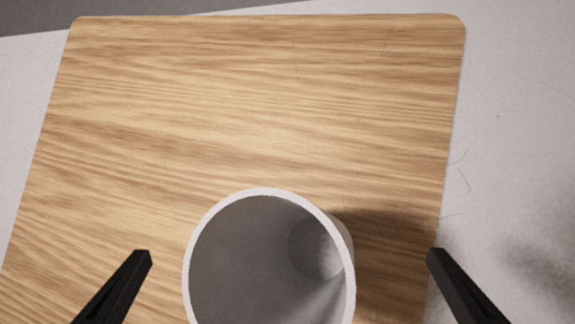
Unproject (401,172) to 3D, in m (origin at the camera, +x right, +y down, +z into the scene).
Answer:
(0.076, 0.007, 0.198)

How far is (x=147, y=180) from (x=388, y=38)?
229 millimetres

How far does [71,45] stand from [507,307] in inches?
17.49

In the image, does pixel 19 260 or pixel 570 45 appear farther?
pixel 19 260

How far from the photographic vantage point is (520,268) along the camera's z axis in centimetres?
17.2

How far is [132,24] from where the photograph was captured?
0.972 feet

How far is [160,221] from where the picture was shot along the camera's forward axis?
25.0 centimetres

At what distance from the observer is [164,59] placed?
0.907 feet

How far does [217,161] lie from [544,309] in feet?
0.761

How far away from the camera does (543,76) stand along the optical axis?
0.600 feet

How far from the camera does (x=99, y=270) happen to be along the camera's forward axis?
0.262 meters

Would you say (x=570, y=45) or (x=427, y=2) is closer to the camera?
(x=570, y=45)

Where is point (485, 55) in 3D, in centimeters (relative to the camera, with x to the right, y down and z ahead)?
(13.1, -7.0, 19.5)

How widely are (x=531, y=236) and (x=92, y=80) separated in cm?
38.8

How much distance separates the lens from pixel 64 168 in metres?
0.294

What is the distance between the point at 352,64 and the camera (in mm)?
220

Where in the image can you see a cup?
[268, 263]

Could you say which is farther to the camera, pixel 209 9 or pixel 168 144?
pixel 209 9
